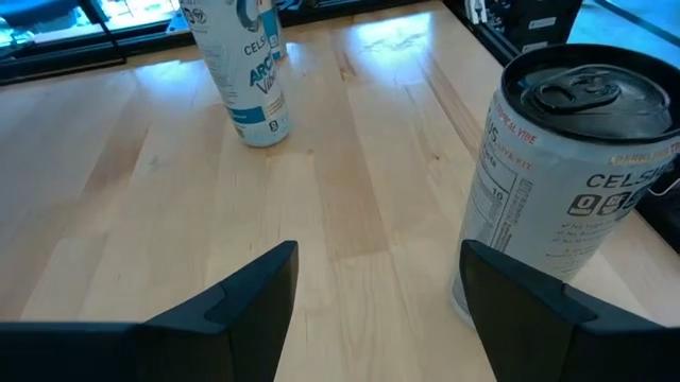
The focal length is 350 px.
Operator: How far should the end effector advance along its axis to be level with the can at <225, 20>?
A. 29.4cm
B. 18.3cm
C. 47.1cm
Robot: B. 18.3cm
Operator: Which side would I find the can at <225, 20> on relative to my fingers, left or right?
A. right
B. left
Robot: B. left
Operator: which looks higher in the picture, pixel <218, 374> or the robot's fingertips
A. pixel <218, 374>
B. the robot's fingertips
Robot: B. the robot's fingertips
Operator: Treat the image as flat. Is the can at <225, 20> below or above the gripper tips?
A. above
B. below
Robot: A. above
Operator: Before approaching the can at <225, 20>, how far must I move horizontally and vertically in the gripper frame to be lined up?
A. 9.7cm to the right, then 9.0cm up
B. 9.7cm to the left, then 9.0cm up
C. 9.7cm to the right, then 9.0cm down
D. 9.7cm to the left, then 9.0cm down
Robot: B. 9.7cm to the left, then 9.0cm up
